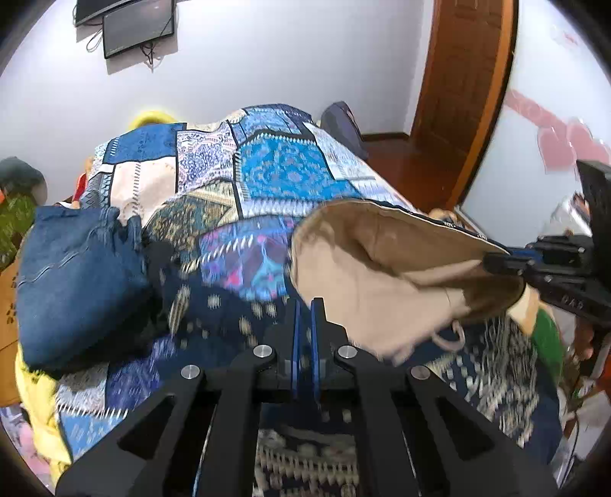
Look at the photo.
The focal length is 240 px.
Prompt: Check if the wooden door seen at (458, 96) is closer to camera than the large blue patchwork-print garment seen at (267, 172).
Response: no

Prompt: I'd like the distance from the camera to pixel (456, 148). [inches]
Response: 58.1 inches

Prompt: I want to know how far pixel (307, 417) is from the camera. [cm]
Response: 16.1 centimetres

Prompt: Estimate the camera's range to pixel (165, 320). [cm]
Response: 23.7 centimetres

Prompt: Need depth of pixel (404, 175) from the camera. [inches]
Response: 59.3 inches

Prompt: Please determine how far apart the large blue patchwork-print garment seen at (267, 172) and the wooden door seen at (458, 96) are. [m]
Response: 1.776 metres

